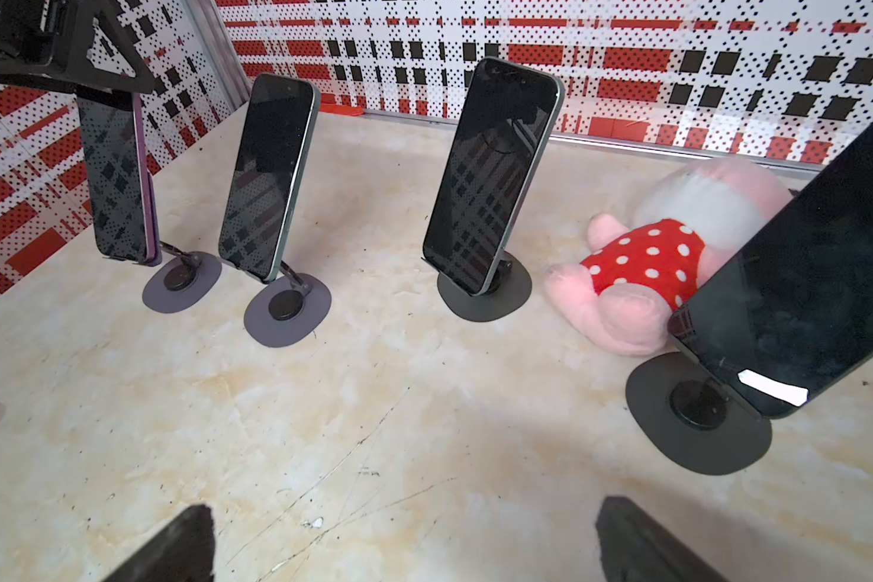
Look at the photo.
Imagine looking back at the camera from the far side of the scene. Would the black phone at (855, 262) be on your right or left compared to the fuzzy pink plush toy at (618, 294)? Left.
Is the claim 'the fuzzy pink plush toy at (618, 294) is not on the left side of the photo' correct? Yes.
